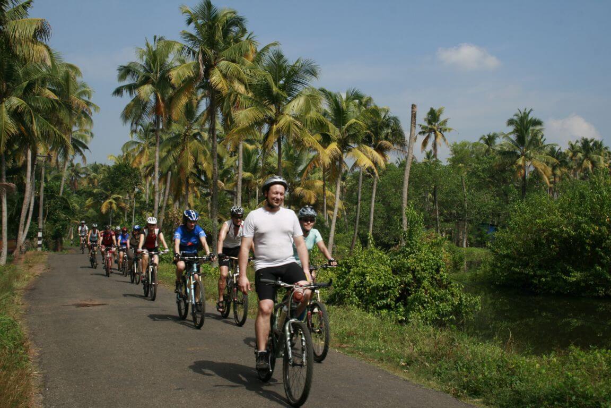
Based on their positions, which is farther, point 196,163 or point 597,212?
point 196,163

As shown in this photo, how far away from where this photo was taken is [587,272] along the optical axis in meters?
24.9

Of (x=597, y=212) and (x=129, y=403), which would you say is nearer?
(x=129, y=403)

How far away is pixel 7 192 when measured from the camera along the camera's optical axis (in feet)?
79.5

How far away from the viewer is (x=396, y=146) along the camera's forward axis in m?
43.3

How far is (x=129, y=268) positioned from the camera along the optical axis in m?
19.0

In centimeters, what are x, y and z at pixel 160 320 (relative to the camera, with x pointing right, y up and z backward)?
(-265, -211, -980)

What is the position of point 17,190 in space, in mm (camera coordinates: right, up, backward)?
(-19449, 878, -36344)

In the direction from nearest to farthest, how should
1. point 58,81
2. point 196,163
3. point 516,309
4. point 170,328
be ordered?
1. point 170,328
2. point 516,309
3. point 58,81
4. point 196,163

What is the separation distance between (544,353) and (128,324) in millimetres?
9452

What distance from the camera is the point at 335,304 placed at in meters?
13.3

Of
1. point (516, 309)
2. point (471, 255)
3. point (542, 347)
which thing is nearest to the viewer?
point (542, 347)

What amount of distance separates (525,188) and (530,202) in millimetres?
27241

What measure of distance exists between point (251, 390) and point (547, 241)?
82.9 ft

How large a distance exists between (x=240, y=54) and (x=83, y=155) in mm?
25008

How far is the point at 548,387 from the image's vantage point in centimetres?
571

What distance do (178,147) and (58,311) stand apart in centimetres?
2816

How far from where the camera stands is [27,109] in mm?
22234

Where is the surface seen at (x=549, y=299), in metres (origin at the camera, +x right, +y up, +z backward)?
(11.75, -4.60, -25.86)

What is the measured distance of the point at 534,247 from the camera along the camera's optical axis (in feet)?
92.0

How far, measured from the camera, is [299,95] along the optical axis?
23.8 m

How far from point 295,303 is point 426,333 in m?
4.58

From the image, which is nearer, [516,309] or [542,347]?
[542,347]
